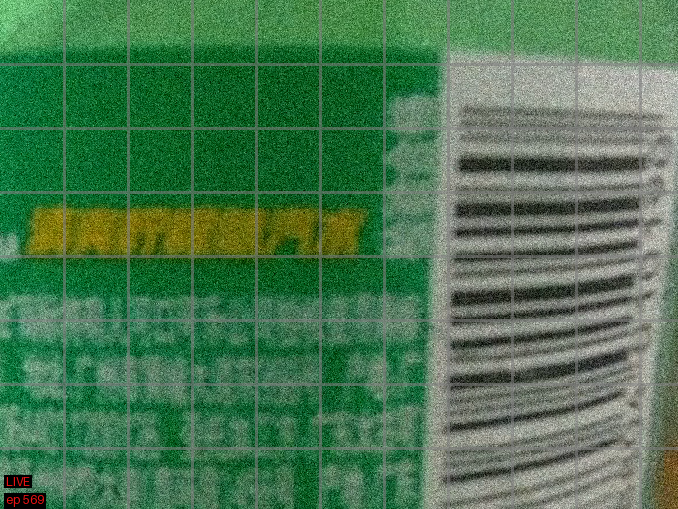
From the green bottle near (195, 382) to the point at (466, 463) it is 17 mm.
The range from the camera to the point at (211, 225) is 47 mm.
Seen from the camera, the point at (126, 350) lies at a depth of 48 mm.
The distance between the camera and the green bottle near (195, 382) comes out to 48 mm.
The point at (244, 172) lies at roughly 47 mm from the camera.
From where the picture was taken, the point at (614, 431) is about 62 mm away.
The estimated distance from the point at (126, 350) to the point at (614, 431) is 34 mm.
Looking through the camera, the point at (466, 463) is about 54 mm away.
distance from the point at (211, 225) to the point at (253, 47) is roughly 9 mm
